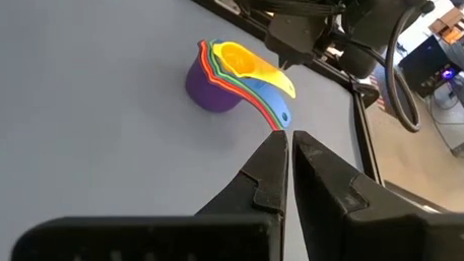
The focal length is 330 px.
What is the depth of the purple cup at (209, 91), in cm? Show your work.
Actual size: about 7.1 cm
Edges: (188, 70), (228, 110)
Size in the image = sqrt((228 - 188)^2 + (110 - 70)^2) = 57 px
Depth = focal length * actual size / size in the image = 330 * 7.1 / 57 = 41.1 cm
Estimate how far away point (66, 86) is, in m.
0.336
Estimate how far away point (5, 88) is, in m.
0.300
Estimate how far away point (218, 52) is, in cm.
40.2
